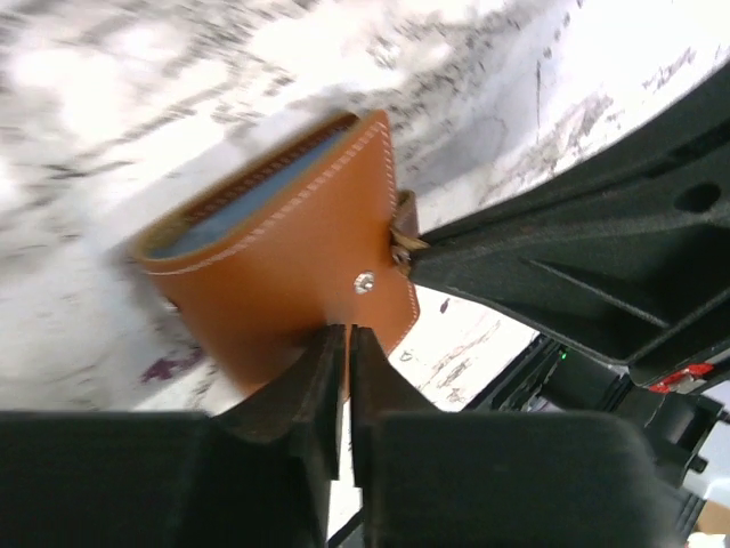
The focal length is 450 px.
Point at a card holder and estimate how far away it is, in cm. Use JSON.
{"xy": [275, 256], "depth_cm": 11.4}
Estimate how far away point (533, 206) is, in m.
0.134
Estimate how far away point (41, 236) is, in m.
0.093
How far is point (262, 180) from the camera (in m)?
0.119
